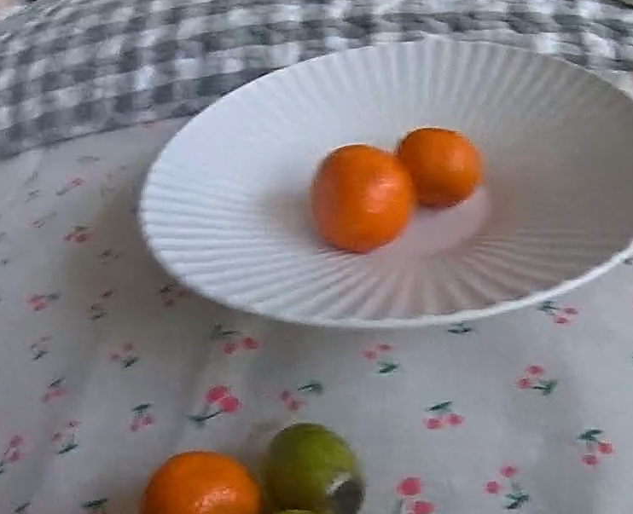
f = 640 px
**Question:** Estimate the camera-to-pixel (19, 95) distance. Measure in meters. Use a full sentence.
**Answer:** From where the picture was taken, pixel (19, 95) is about 0.420 m away.

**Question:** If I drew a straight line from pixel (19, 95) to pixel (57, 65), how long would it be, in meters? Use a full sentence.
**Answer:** The segment joining pixel (19, 95) and pixel (57, 65) has a length of 0.036 m.

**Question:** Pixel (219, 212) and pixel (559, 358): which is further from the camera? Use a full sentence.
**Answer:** In terms of distance to the camera, between pixel (219, 212) and pixel (559, 358) the larger belongs to pixel (219, 212).

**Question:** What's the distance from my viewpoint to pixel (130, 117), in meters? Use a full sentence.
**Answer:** Pixel (130, 117) lies at roughly 0.396 m from the camera.

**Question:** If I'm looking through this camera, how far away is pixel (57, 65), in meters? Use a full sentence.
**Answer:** Pixel (57, 65) is at a depth of 0.417 m.

